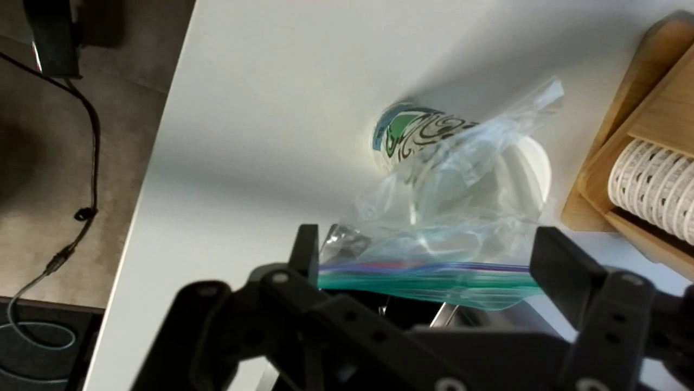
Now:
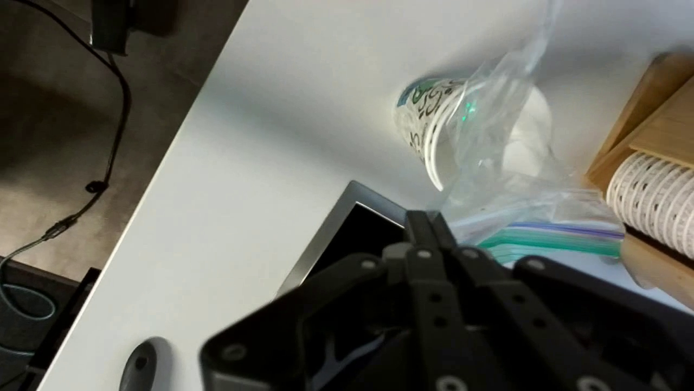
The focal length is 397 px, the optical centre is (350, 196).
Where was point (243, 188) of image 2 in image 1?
[218, 256]
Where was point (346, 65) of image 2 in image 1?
[303, 111]
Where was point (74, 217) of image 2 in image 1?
[70, 247]
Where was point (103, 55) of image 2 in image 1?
[60, 80]
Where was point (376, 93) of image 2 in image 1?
[342, 133]
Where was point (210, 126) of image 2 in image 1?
[165, 206]
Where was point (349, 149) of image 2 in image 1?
[323, 194]
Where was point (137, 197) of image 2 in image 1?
[129, 216]
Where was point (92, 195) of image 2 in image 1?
[83, 223]
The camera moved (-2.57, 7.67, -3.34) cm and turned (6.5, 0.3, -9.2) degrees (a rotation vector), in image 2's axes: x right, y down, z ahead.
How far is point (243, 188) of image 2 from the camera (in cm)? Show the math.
Same point in image 1: (218, 256)
Lens distortion: small
Corrected for the turn = (218, 256) rotated by (-6.5, -0.3, 9.2) degrees = (201, 280)
Disparity in y = 280 - 188 = 92 px
Pixels from centre = 280 - 196 = 84 px
Depth = (focal length * move down - pixels from centre * move ahead) / disparity = (397 * 7.67 - 84 * (-3.34)) / 92 = (3044.99 - (-280.56)) / 92 = 3325.55 / 92 = 36.1 cm
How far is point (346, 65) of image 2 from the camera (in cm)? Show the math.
Same point in image 1: (303, 111)
Lens distortion: small
Corrected for the turn = (303, 111) rotated by (-6.5, -0.3, 9.2) degrees = (312, 151)
Disparity in y = 151 - 65 = 86 px
Pixels from centre = 151 - 196 = -45 px
Depth = (focal length * move down - pixels from centre * move ahead) / disparity = (397 * 7.67 - (-45) * (-3.34)) / 86 = (3044.99 - 150.3) / 86 = 2894.69 / 86 = 33.7 cm
